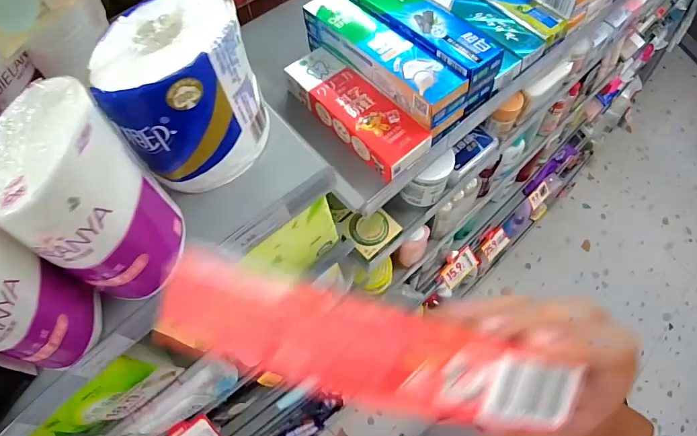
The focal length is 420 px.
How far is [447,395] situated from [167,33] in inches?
9.28

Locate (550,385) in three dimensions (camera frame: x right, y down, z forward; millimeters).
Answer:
(73, 65, 134)

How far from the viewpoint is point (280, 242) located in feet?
1.010

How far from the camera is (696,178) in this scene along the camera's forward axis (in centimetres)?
156.2

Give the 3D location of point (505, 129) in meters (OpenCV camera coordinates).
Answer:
(0.208, -0.117, 0.515)

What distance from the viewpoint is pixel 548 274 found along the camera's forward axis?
1481mm

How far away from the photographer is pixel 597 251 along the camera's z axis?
1.504 m

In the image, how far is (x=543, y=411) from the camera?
132 mm

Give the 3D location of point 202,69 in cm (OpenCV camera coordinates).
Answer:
(-8.1, -7.8, 20.4)

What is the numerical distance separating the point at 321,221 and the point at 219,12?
0.583 feet

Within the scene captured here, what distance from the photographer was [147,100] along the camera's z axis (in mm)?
201

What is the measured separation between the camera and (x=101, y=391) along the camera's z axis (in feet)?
0.870

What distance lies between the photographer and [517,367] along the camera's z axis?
13.6cm

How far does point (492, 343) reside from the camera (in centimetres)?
14.0
